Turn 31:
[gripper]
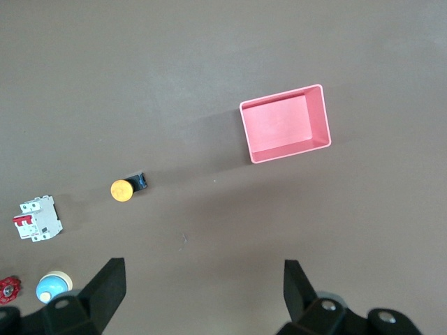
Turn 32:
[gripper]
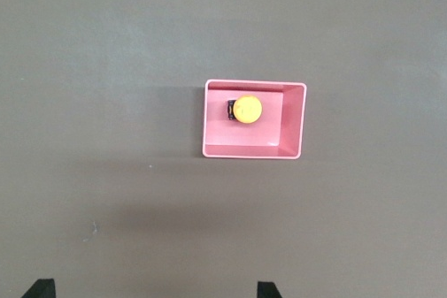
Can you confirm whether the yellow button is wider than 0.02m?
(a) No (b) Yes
(b)
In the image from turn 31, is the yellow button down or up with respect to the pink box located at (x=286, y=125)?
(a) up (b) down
(b)
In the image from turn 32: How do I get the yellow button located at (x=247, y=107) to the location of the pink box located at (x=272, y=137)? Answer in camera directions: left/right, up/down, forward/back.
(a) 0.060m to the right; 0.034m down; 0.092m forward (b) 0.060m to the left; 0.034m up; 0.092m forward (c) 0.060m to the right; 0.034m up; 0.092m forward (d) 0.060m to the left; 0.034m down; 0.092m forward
(a)
